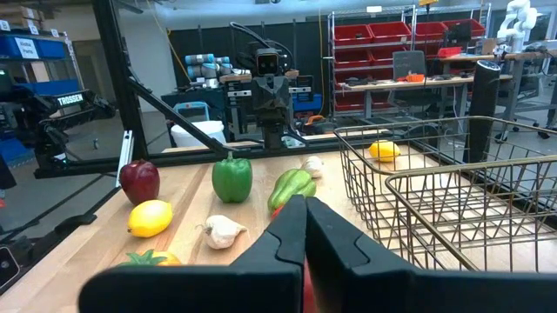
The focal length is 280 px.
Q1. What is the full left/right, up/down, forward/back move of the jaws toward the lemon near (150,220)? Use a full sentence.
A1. Relative to the jaws and in their own frame, the lemon near (150,220) is 0.207 m left, 0.181 m down and 0.266 m forward.

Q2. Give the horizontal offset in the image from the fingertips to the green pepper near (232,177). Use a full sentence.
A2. The arm's lateral step to align the jaws with the green pepper near (232,177) is 0.094 m left.

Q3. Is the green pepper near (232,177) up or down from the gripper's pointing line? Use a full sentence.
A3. To aim directly at the green pepper near (232,177), the end effector must shift, in its own frame, down.

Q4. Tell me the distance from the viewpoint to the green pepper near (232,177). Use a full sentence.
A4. In camera coordinates, the green pepper near (232,177) has a depth of 0.494 m.

